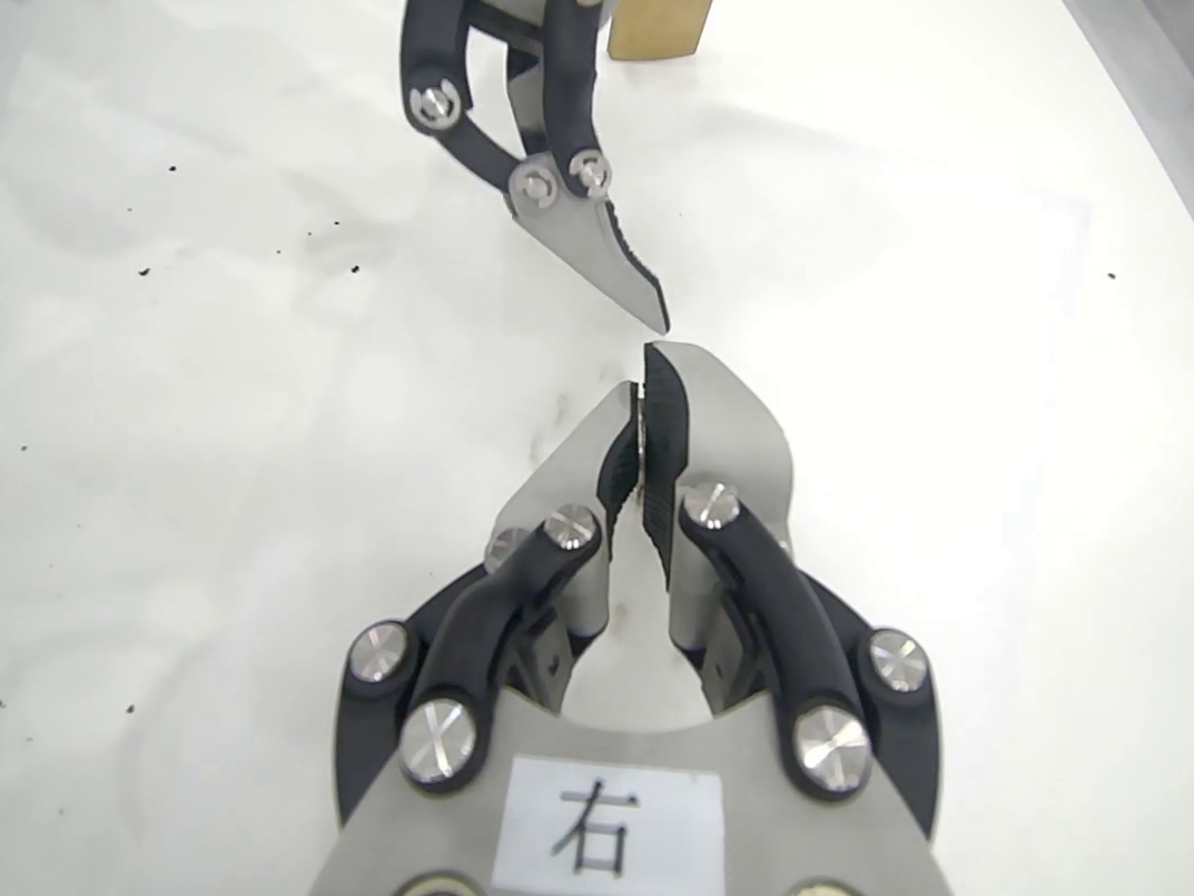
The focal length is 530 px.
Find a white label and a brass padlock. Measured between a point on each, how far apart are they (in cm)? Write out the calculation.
White label: at (632, 829), depth ≈ 5.3 cm
Brass padlock: at (661, 17), depth ≈ 23.9 cm
Difference across the image ≈ 21.2 cm
Depth difference = 23.9 - 5.3 = 18.6 cm
Distance = sqrt(difference across the image^2 + depth difference^2) = sqrt(21.2^2 + 18.6^2) = 28.2 cm
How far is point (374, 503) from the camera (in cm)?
16.6
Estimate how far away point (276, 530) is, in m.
0.159
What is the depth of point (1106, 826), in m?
0.160
